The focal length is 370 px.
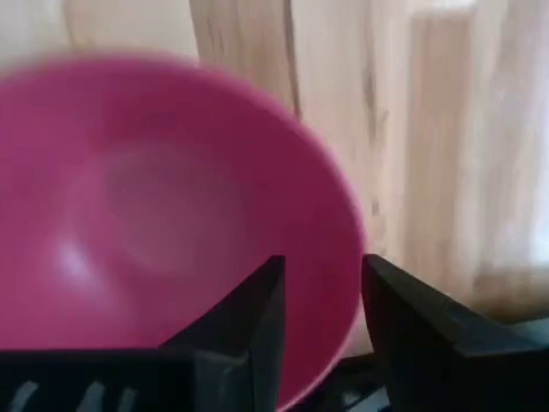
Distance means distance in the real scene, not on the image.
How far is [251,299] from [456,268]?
0.190 meters

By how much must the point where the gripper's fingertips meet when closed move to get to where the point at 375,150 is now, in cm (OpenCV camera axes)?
(3.7, -4.8, 8.3)

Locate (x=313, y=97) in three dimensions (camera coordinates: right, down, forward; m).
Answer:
(0.019, -0.052, 0.179)

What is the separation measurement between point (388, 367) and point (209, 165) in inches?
4.97

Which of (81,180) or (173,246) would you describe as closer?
(81,180)

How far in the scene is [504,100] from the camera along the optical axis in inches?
7.45

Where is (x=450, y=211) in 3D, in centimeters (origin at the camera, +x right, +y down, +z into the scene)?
(10.1, 0.3, 20.9)

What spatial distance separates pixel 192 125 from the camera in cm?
16.4

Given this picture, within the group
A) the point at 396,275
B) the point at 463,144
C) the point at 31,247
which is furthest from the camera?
the point at 463,144

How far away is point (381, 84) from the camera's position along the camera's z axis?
0.591 ft

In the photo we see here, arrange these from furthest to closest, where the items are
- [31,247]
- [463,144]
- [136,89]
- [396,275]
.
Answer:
[463,144] > [31,247] > [136,89] > [396,275]

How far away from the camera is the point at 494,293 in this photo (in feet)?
0.769

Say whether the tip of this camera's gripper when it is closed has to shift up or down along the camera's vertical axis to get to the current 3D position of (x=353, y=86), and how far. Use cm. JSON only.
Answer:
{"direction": "up", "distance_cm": 7.7}

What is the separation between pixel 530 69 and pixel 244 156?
155mm

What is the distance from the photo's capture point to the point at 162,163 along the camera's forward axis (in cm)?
17.9

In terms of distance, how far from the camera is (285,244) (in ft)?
0.601

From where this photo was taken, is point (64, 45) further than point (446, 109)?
No

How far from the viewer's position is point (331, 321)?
0.156 meters

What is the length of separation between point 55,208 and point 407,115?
0.176 m

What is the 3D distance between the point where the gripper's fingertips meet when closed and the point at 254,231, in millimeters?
87

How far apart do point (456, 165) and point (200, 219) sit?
0.464ft

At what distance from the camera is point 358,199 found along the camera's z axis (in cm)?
20.1

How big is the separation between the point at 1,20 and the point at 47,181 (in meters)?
0.067

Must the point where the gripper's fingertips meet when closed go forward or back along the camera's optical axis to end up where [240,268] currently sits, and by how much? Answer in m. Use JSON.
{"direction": "forward", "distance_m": 0.092}

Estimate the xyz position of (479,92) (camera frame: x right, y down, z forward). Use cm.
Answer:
(10.6, -5.9, 18.6)

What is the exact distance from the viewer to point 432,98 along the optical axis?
0.185 m
